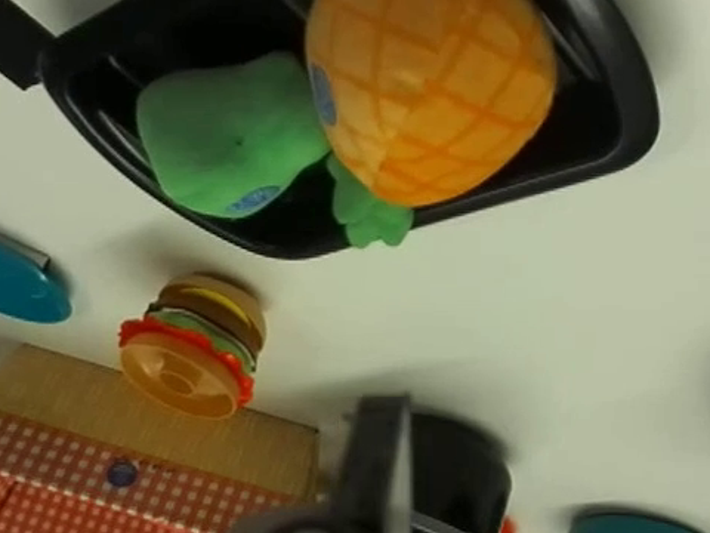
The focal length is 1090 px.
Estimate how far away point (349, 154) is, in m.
0.353
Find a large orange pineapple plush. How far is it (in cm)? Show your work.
Position in the image: (425, 40)
Opposite edges: (316, 95), (552, 47)
Size in pixels = √((552 - 316)² + (95 - 47)²) = 241 px
Real size ≈ 7.6 cm
Depth = focal length × real size / size in pixels = 1090 × 7.6 / 241 = 34.4 cm
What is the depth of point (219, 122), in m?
0.419
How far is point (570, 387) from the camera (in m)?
0.648
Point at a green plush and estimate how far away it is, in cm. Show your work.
Position in the image: (234, 139)
Opposite edges: (266, 205), (295, 58)
Size in pixels = √((295 - 266)² + (205 - 58)²) = 150 px
Real size ≈ 6.0 cm
Depth = focal length × real size / size in pixels = 1090 × 6.0 / 150 = 43.6 cm
